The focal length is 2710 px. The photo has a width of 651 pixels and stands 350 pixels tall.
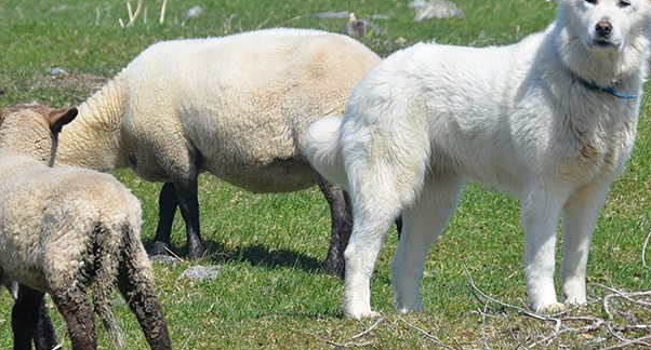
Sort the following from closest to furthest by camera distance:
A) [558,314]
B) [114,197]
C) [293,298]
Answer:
[114,197] → [558,314] → [293,298]

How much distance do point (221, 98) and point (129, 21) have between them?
86.7 ft

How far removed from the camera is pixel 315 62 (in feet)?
79.3

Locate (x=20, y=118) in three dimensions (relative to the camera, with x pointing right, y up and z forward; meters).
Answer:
(-1.90, 0.35, 16.89)

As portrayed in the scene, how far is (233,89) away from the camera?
24680mm

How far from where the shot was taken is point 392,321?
17290 mm

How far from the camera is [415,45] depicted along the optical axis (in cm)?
1934

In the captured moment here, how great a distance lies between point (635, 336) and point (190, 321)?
438 cm

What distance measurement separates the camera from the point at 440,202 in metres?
19.6

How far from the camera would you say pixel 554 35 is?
18135mm

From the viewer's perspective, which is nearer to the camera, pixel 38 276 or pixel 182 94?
pixel 38 276

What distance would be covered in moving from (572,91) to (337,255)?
21.8 ft

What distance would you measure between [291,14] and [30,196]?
38376 millimetres

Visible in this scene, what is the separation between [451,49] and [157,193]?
11150 mm

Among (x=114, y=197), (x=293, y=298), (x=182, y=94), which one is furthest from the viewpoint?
(x=182, y=94)

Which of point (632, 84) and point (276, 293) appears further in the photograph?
point (276, 293)

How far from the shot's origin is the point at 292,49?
24.7 meters

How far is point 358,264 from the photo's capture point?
1866 cm

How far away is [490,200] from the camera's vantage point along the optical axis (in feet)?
93.0

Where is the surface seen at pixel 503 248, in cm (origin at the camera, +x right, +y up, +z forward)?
(168, -70, 2564)

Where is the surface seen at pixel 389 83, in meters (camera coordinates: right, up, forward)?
(0.45, 0.63, 18.81)

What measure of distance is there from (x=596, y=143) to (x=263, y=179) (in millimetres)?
7913

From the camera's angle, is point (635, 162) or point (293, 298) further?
point (635, 162)
